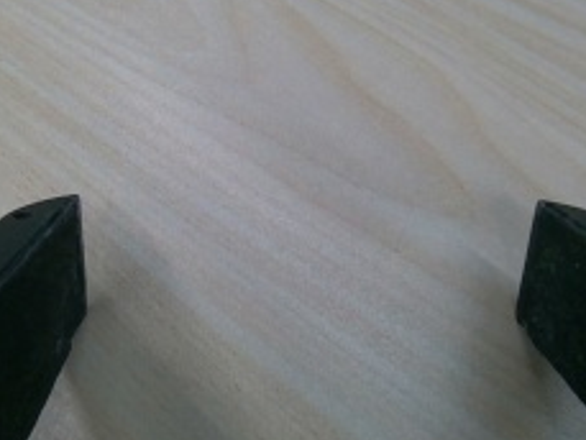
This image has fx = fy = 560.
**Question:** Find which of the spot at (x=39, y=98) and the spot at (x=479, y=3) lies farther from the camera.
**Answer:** the spot at (x=479, y=3)

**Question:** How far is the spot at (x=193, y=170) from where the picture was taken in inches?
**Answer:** It's roughly 4.5 inches from the lens.

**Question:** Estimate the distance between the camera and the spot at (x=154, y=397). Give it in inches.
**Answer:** About 3.8 inches from the camera.

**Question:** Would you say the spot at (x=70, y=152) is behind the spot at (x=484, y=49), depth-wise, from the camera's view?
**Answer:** No.

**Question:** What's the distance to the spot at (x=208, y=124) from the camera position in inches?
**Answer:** I'd say 4.7 inches.

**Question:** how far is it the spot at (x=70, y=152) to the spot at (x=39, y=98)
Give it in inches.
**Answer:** Around 0.7 inches.

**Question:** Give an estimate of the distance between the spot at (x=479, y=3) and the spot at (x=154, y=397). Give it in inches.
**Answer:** About 4.8 inches.

